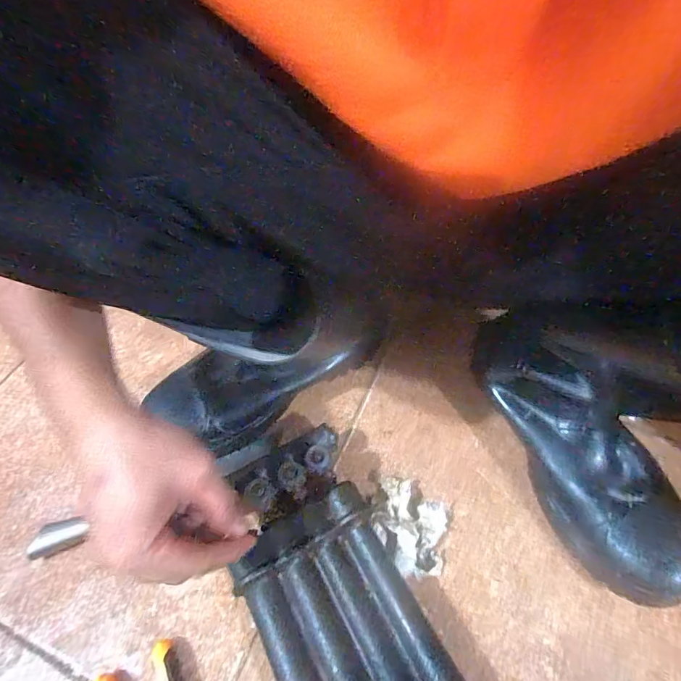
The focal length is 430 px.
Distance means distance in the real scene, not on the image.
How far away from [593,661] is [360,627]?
0.639ft

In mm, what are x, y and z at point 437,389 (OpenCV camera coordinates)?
(110, 56, 493)

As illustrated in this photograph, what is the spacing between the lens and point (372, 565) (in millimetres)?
349

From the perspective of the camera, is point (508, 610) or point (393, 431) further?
point (393, 431)

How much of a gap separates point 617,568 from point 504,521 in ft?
0.303

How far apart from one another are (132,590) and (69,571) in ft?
0.202

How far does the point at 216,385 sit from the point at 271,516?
145 mm

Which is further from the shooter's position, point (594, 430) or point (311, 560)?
point (594, 430)

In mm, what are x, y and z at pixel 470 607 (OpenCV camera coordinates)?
(111, 228, 370)

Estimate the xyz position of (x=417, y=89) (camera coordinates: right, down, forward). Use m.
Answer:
(0.031, -0.102, 0.176)

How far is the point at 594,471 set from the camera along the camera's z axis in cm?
37.9

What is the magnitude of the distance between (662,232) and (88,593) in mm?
595

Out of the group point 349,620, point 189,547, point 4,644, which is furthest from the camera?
point 4,644

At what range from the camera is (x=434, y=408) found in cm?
47.9

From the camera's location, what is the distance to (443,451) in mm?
449

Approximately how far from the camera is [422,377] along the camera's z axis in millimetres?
502

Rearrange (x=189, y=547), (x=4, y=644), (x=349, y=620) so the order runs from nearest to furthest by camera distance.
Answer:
(x=189, y=547), (x=349, y=620), (x=4, y=644)

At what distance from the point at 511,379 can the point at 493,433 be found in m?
0.070

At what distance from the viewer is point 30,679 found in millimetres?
347

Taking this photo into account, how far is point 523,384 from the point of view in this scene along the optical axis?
417 millimetres

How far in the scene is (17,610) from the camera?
375 mm

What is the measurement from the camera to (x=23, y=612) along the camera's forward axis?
0.373 m
